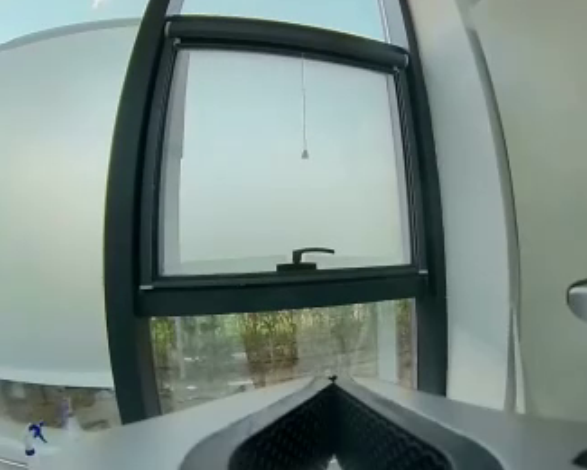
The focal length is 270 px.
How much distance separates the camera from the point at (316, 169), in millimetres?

868 mm

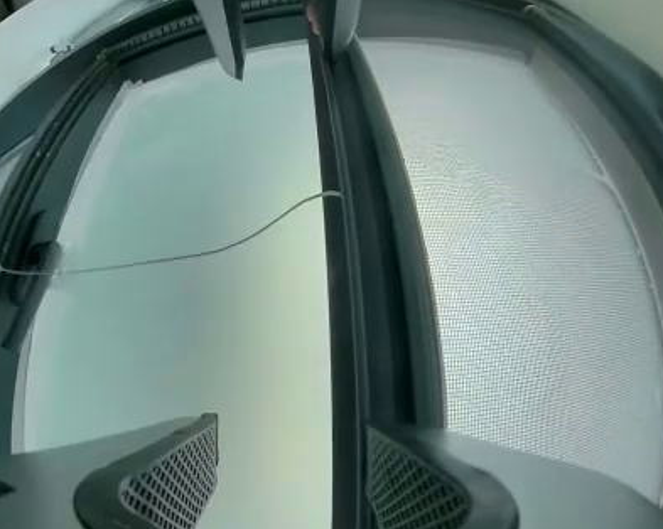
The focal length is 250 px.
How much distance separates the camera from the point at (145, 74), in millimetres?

341 mm

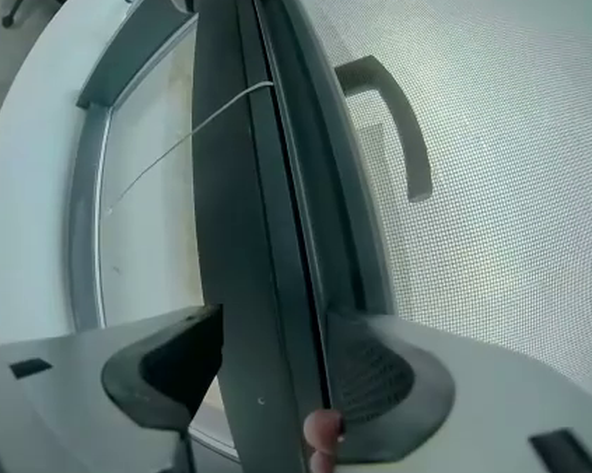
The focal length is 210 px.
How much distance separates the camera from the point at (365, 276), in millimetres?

113 mm

